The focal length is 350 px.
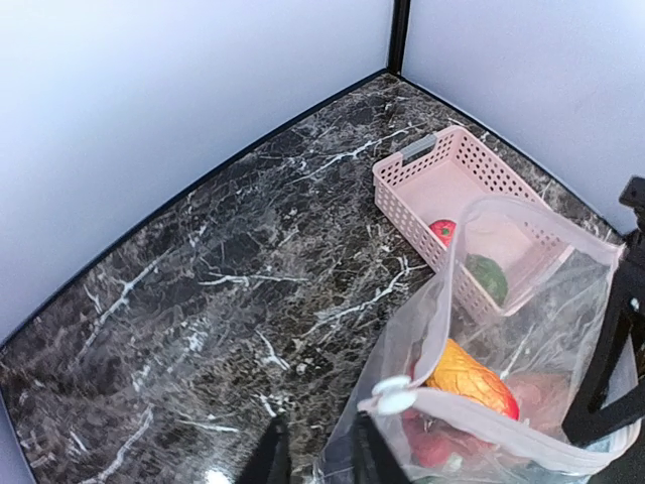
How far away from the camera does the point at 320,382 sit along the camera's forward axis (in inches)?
17.31

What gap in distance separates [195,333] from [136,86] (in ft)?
1.254

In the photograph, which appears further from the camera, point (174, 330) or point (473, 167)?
point (473, 167)

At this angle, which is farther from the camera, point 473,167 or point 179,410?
point 473,167

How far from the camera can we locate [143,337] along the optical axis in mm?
478

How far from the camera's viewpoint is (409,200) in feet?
1.891

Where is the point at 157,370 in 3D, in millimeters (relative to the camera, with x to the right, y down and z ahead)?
(-231, 187, 452)

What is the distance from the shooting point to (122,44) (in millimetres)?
376

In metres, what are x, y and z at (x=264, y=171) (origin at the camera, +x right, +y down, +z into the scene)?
(-0.092, -0.132, 0.627)

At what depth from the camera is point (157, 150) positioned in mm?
540

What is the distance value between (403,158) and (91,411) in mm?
642

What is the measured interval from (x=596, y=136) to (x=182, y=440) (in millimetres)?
901

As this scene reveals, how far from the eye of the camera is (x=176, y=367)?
0.454 m

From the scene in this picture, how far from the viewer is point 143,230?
57.6 cm

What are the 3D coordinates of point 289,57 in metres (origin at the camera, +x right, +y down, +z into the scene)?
(-0.047, -0.359, 0.604)

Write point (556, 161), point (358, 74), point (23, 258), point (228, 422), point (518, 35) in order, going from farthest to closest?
point (358, 74) > point (556, 161) > point (518, 35) > point (23, 258) > point (228, 422)

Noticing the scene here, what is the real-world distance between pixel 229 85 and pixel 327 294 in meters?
0.396

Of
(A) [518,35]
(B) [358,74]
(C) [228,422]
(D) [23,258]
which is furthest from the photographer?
(B) [358,74]

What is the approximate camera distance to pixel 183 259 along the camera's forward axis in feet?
1.782

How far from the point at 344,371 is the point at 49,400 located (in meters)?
0.494

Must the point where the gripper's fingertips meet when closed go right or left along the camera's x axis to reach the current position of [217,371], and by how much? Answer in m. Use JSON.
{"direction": "left", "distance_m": 0.139}

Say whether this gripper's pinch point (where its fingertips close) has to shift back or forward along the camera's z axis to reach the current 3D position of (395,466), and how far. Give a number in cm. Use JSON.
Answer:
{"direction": "back", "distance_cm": 2.9}

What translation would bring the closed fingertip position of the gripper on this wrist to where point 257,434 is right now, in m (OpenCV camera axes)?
(-0.077, 0.198, 0.315)

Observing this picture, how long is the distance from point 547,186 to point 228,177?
2.095 ft

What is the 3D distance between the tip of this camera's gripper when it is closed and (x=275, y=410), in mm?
375

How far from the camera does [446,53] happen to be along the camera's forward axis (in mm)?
688

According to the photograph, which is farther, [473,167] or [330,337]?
[473,167]
